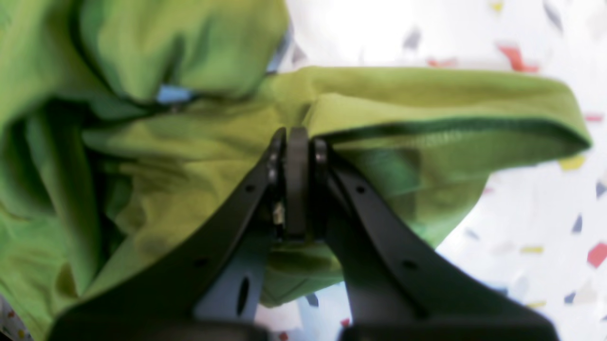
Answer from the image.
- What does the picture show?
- A dark gripper is at a crumpled green cloth item lying on a white surface with colourful flecks.
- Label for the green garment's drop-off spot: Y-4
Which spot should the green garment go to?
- The green garment should go to Y-4.
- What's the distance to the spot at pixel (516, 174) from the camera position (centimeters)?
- That's 11.4 centimetres.
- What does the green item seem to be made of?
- Soft fabric
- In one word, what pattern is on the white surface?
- Speckled
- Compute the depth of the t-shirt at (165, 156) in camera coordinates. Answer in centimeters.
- I'd estimate 13.1 centimetres.
